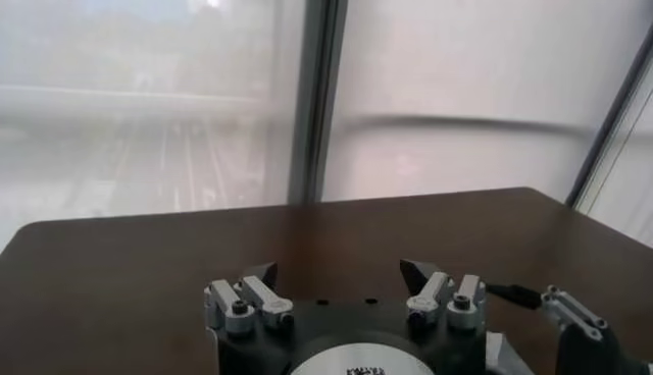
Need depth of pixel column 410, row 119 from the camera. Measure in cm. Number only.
97.4

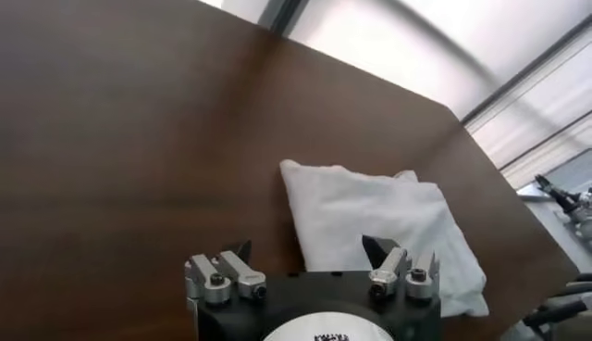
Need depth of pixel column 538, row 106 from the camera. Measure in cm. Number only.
172.6

